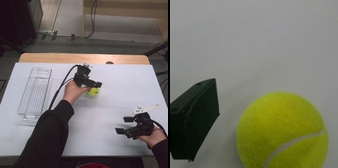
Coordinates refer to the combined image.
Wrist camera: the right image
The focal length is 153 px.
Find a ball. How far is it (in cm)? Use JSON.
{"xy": [283, 131], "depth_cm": 8.7}
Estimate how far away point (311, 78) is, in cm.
18.8
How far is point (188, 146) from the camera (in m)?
0.066
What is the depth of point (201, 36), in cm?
16.9
